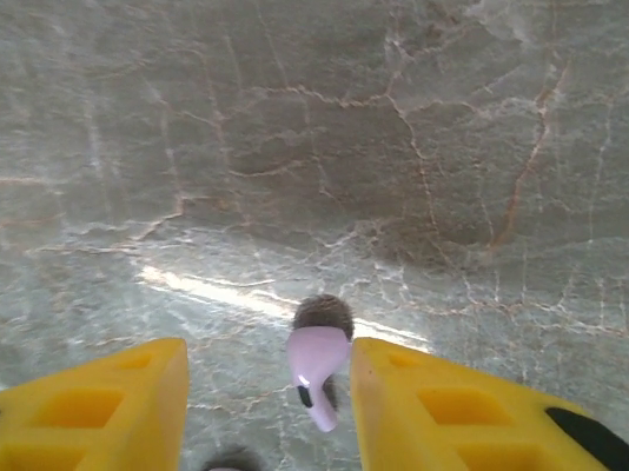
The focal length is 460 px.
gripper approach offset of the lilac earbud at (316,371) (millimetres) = 14
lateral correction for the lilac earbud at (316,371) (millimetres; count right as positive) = 12
